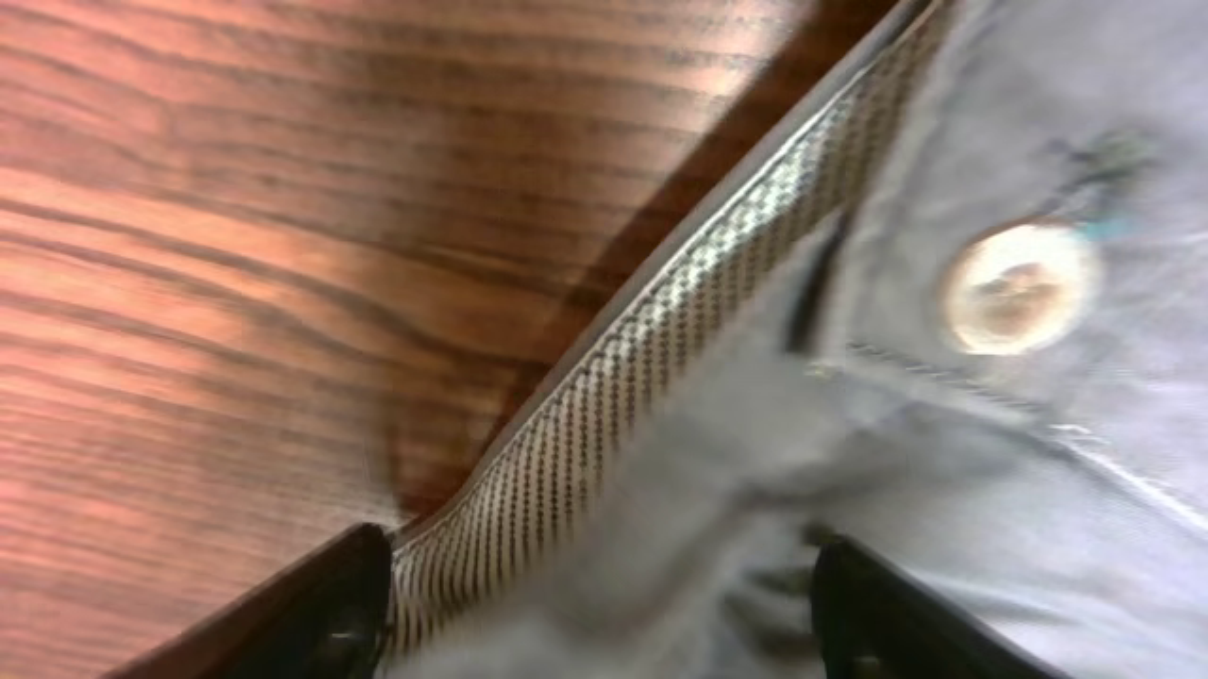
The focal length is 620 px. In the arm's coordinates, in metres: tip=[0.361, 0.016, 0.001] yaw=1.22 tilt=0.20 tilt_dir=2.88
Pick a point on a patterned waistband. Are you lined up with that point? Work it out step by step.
Patterned waistband: pixel (642, 378)
Going straight down, the gripper lands at: (601, 558)
Offset right in the image ≈ 0.005 m
Offset up in the image ≈ 0.032 m
Image right, in the arm's axes = (cos(yaw), sin(yaw)) = (cos(1.22), sin(1.22)) = (0.344, 0.939)
Image up, in the arm's axes = (-sin(yaw), cos(yaw)) = (-0.939, 0.344)
Move = offset right · image right + offset up · image up = 0.005 · (0.344, 0.939) + 0.032 · (-0.939, 0.344) = (-0.028, 0.016) m
Goal = tip + move = (0.361, 0.016) + (-0.028, 0.016) = (0.333, 0.032) m
Length of the move = √((-0.028)² + 0.016²) = 0.032 m
Lined up (within 0.02 m)? 0.032 ≥ 0.02, so no
